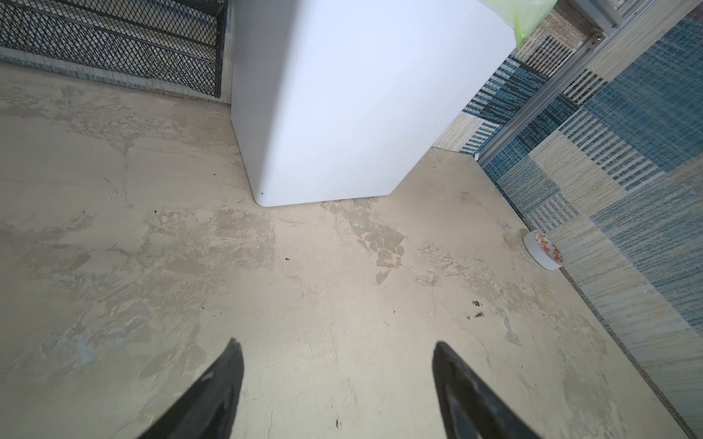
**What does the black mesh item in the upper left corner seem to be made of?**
Metal wire

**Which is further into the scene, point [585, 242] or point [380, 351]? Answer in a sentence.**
Point [585, 242] is more distant.

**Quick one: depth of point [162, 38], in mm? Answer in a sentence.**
The depth is 351 millimetres.

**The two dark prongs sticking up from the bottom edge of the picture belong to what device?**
Gripper

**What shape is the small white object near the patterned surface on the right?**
It is round and short, like a thick disc.

